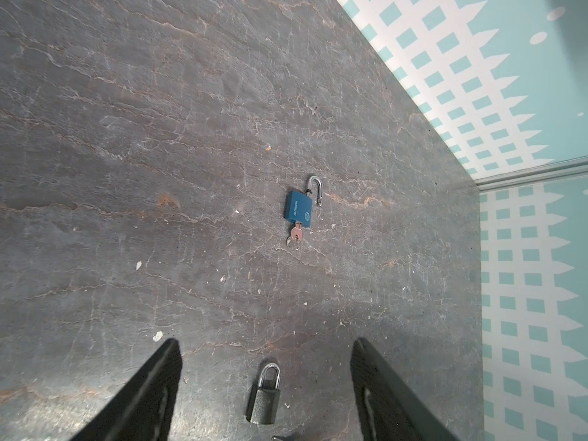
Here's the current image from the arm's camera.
[request] With pixel x growing to the right, is the small blue metal padlock at (297,212)'s x-coordinate smaller or larger than the gripper's in the camera image?
[reply] larger
[request] A horizontal line sweeps up the photo from the bottom edge. Which of the small blue metal padlock at (297,212) or the black padlock at (263,403) does it touch first?
[reply] the black padlock
